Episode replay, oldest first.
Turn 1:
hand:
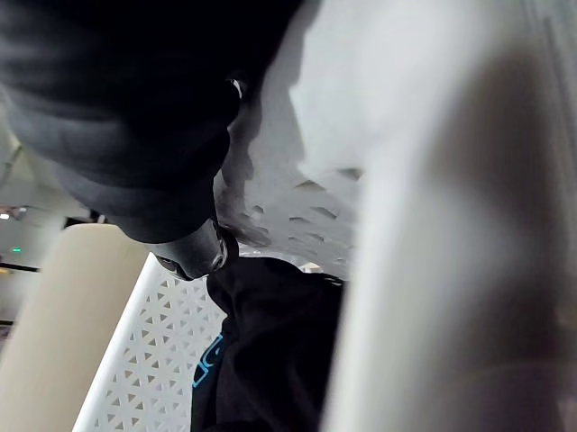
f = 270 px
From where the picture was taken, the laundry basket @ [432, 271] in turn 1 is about five centimetres away.
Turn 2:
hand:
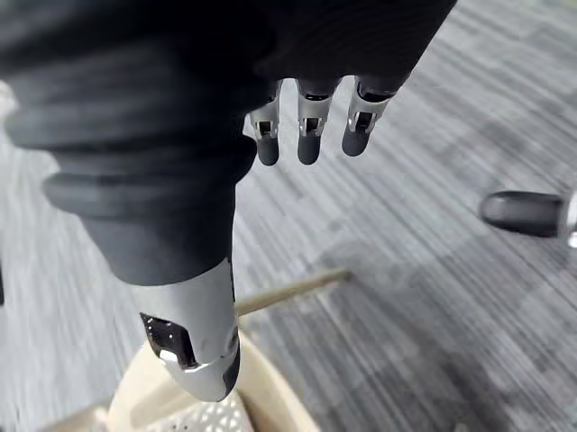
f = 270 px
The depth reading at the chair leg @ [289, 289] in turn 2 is sixty-five centimetres.
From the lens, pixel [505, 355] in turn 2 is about forty-seven centimetres away.
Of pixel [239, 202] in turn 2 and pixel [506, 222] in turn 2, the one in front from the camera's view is pixel [506, 222] in turn 2.
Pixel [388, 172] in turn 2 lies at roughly sixty-one centimetres from the camera.
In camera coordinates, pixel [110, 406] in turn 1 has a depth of seventeen centimetres.
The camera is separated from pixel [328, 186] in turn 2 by sixty-nine centimetres.
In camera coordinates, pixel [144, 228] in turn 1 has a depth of seven centimetres.
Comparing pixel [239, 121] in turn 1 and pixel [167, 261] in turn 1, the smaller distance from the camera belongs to pixel [239, 121] in turn 1.
